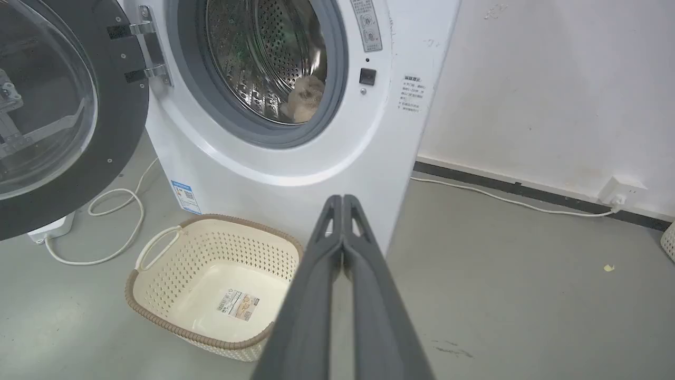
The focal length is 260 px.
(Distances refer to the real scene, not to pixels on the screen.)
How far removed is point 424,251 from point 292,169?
44.9 centimetres

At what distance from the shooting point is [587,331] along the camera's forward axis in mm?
562

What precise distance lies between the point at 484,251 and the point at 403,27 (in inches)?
26.20

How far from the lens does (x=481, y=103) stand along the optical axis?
0.796 meters

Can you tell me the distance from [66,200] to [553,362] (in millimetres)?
991

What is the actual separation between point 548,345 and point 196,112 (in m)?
0.908

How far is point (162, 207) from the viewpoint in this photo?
80.3cm

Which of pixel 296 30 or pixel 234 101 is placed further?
pixel 296 30

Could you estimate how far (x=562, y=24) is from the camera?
2.047 ft

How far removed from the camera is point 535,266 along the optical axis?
69.7cm

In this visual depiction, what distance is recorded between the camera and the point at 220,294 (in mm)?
592

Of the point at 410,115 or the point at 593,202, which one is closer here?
the point at 410,115

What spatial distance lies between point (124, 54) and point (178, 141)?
0.196 metres

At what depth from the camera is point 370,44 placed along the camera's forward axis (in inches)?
13.61

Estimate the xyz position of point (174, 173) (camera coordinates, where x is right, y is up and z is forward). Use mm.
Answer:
(-417, 39, 659)

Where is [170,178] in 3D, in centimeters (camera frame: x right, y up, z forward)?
(-44.3, 2.8, 68.0)

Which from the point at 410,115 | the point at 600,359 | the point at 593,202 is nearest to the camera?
the point at 410,115

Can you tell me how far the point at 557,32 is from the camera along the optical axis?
0.638 m

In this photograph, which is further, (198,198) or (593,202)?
(593,202)

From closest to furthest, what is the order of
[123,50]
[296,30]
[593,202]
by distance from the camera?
[123,50]
[296,30]
[593,202]

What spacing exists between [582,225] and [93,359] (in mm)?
1359

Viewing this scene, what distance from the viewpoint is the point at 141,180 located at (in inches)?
35.39

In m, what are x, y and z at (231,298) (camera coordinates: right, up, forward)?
(-0.239, -0.253, 0.585)
